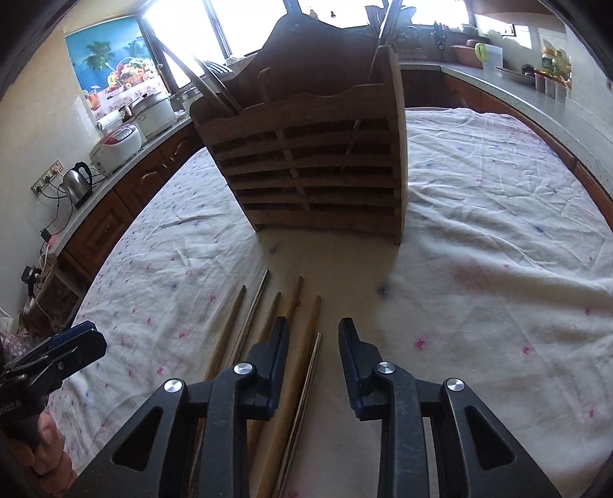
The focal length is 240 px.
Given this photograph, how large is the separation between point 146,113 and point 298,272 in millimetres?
1625

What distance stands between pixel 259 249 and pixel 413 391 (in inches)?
6.80

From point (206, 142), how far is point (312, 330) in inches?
6.37

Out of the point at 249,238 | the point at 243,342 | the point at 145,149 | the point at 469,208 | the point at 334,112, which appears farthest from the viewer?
the point at 145,149

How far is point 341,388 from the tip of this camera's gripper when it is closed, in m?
0.04

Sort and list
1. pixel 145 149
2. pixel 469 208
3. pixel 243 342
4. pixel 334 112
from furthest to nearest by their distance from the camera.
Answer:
1. pixel 145 149
2. pixel 469 208
3. pixel 243 342
4. pixel 334 112

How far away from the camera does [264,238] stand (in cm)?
21.6

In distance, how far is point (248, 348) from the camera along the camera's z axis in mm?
147

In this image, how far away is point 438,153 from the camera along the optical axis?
0.24 metres

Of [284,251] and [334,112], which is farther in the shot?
[284,251]

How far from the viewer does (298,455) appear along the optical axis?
0.317ft

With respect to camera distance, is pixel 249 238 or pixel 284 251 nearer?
pixel 284 251

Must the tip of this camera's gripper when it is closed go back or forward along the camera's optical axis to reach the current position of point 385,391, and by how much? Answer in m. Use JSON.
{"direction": "back", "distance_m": 0.059}

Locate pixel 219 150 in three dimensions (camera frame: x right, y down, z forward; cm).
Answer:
(-7.2, -8.8, 16.0)

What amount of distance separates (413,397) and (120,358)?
252 millimetres

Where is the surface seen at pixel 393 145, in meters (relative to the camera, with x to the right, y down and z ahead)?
(0.046, -0.066, 0.115)

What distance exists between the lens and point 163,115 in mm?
1081

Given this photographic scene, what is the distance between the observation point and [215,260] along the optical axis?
0.21 meters

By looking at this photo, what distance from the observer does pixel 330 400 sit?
0.11 metres

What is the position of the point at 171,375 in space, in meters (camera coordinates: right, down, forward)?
(-0.109, 0.087, 0.145)

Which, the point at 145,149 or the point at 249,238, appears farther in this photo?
the point at 145,149

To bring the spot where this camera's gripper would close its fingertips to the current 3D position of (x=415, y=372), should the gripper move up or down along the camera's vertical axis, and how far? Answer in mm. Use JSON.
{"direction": "down", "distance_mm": 24}

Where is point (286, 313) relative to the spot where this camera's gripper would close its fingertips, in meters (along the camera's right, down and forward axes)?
(-0.018, -0.003, 0.027)

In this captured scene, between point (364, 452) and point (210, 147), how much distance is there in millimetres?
229

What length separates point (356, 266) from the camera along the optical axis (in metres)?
0.17

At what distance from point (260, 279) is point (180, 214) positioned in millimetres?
212

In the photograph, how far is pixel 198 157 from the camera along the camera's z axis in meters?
0.48
